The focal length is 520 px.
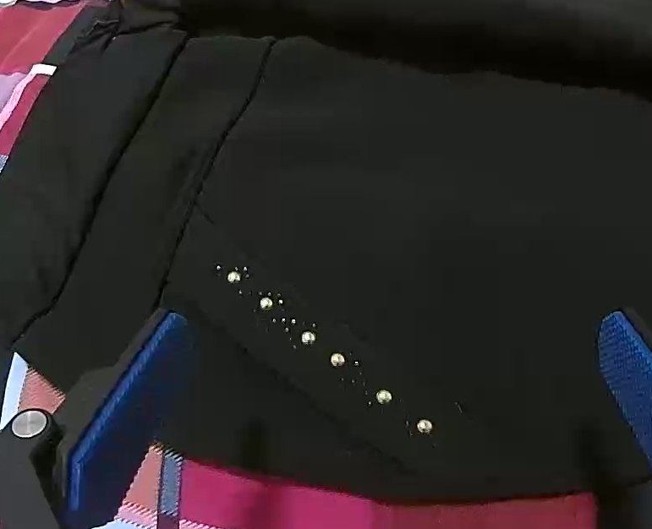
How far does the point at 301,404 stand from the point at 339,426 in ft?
0.037

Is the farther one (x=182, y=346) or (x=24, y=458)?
(x=182, y=346)

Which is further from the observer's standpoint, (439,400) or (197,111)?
(197,111)

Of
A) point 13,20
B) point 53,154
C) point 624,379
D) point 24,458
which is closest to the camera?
point 24,458

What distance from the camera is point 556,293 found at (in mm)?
139

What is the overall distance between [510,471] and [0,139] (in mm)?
224

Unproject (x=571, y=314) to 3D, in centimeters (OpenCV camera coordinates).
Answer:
(6.9, 1.6, 13.6)

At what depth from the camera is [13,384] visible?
13.1 cm

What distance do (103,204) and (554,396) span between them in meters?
0.152

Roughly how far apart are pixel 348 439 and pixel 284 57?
14.6 cm

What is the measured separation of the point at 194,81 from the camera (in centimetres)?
19.4

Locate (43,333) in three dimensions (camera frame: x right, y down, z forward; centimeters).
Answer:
(-8.6, 2.4, 14.1)

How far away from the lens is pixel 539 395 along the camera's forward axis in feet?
0.410

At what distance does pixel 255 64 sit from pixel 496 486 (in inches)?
6.75

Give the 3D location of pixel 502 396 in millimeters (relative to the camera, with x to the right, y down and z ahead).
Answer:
(44, 36, 126)

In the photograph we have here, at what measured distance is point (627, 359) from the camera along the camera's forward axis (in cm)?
9.4

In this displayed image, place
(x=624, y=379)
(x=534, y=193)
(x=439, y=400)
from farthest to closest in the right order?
(x=534, y=193) > (x=439, y=400) > (x=624, y=379)

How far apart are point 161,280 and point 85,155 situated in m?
0.065

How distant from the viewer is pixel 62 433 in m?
0.076

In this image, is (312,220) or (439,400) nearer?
(439,400)

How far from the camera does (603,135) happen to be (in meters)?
0.160

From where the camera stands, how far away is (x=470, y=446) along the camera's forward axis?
0.392 ft

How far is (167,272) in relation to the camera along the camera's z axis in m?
0.151
